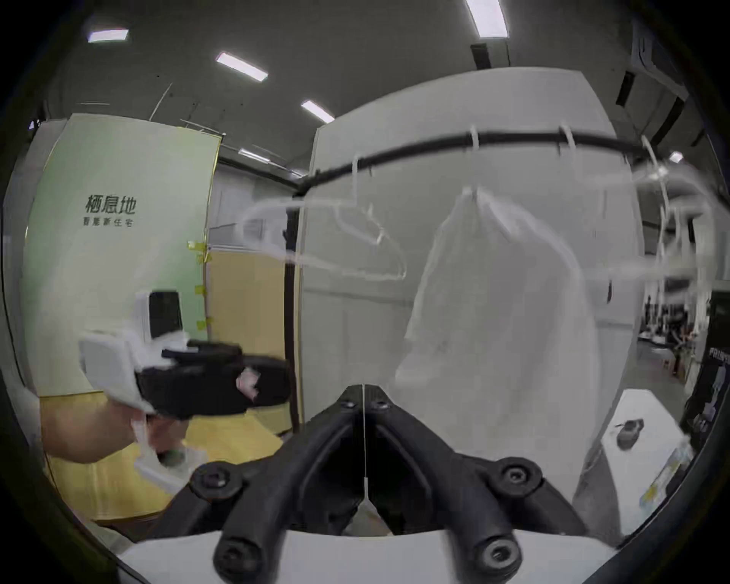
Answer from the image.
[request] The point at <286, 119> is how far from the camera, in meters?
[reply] 3.836
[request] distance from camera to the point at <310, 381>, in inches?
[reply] 35.4
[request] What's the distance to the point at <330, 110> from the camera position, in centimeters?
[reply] 374.8
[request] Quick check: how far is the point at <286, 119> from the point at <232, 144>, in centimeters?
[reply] 174.4
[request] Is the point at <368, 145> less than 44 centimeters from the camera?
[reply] No.
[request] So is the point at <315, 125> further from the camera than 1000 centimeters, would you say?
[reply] No.
